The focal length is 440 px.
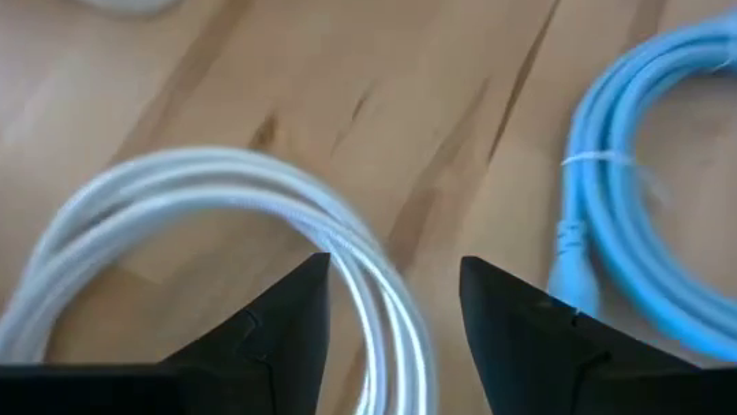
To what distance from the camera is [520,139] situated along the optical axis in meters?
0.18

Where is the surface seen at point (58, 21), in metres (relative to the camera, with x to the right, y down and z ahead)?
(-0.130, -0.078, 0.177)

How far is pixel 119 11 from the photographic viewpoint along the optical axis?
18.0 cm

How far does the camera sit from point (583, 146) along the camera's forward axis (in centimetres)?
16.0

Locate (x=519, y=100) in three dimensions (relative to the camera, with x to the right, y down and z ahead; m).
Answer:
(0.061, -0.044, 0.181)

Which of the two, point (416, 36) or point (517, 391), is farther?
point (416, 36)

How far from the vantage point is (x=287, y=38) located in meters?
0.18

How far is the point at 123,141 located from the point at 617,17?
21.3cm

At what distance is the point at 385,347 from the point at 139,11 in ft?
0.55

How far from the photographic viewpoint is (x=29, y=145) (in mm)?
166

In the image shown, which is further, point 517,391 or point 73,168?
point 73,168

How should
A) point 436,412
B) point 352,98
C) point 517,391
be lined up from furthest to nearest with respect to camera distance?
point 352,98 → point 436,412 → point 517,391

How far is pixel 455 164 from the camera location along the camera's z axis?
174mm

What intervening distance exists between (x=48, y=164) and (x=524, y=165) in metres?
0.18

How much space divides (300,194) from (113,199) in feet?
0.22

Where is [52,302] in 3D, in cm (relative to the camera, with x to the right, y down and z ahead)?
(-10.7, 3.2, 14.6)

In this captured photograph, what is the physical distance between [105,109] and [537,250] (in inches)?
6.94

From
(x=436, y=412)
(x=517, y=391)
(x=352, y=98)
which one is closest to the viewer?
(x=517, y=391)

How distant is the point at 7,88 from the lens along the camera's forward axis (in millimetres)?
170

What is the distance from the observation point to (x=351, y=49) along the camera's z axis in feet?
0.59

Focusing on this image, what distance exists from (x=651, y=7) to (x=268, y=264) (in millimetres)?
197

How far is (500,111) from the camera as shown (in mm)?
179
